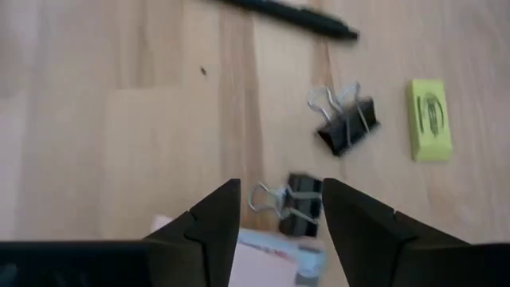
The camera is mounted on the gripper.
Projected onto the approach axis, the distance from the fingertips to the black pen near (x=295, y=16) comes to 0.088 meters.
For pointing at the black binder clip near (x=291, y=205), the required shift in the wrist image is down.
Lining up the fingers on the black pen near (x=295, y=16) means moving them 0.014 meters to the right and 0.075 meters up.
The lateral offset of the black binder clip near (x=291, y=205) from the gripper fingertips is 0.008 meters to the right.
